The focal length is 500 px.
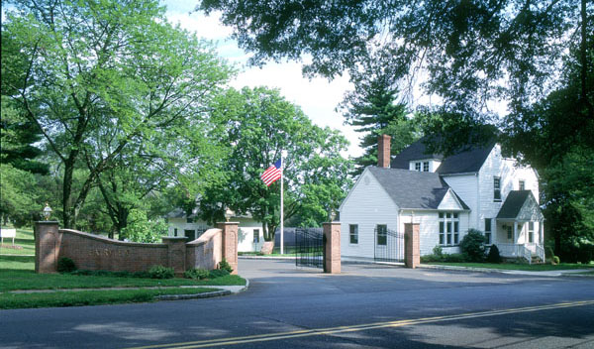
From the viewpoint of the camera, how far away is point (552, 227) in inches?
1560

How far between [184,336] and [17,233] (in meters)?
66.5

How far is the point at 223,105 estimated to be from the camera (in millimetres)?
28016

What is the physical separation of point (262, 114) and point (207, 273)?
2662cm

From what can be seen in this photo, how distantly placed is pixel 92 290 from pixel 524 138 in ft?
41.4

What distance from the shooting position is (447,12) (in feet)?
37.8

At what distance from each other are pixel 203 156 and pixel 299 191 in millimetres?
17643

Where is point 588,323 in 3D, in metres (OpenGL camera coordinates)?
(6.24, -3.19, -10.62)

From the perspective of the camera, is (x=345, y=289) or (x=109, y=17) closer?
(x=345, y=289)

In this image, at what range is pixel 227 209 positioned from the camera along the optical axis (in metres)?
45.7

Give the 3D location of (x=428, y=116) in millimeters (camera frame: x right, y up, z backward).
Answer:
(3436, 1517, -13000)

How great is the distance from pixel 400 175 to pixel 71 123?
2140cm

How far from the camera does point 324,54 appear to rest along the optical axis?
12.1 metres

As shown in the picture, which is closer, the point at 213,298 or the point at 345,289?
the point at 213,298

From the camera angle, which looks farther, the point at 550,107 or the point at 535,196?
the point at 535,196

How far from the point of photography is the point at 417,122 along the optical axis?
13227 millimetres

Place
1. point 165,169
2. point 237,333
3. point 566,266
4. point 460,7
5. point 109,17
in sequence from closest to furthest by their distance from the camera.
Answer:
point 237,333 < point 460,7 < point 109,17 < point 165,169 < point 566,266

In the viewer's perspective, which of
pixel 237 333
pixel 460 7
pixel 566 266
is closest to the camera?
pixel 237 333

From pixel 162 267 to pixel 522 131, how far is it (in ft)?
41.6

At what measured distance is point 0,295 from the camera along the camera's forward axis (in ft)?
40.8

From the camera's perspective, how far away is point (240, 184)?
43.8m

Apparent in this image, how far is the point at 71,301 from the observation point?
39.2 ft

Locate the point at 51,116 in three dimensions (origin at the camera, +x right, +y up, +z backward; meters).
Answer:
(-12.04, 2.85, -24.39)
